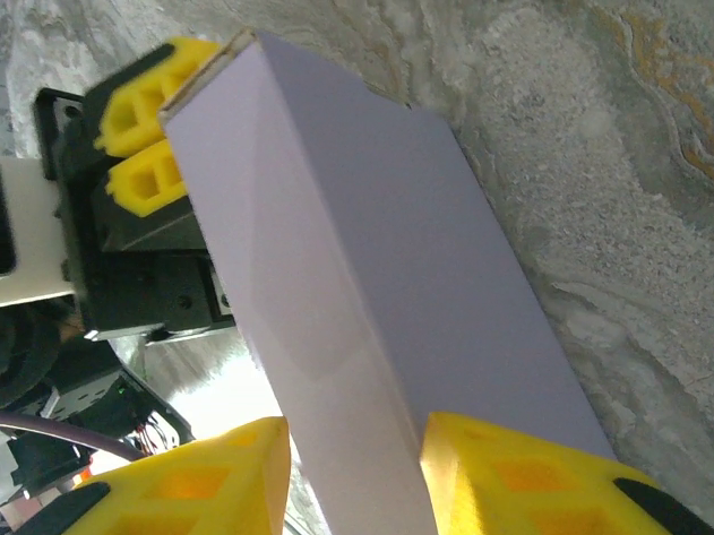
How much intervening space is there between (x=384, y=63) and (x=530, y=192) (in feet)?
0.338

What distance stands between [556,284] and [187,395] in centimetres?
38.1

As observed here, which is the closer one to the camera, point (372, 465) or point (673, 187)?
point (372, 465)

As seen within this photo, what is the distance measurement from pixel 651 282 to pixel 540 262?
0.046 m

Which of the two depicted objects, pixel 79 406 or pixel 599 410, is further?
pixel 79 406

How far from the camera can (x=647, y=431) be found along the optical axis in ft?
0.667

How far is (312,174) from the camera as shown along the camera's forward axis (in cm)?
10.1

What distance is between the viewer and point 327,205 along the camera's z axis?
0.335 feet

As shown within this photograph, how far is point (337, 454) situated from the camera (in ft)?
0.368

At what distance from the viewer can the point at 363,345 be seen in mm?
108

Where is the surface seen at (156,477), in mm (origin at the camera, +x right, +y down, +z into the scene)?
(-31, 32, 67)

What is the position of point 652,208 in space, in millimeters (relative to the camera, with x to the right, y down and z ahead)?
(122, -24, 181)

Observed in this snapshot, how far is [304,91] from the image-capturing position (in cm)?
11.3

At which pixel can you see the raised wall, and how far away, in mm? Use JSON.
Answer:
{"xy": [368, 290], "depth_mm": 110}

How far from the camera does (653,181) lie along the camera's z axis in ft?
0.586

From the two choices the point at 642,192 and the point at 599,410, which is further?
the point at 599,410

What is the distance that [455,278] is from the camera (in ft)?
0.512

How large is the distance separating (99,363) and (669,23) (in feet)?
1.052
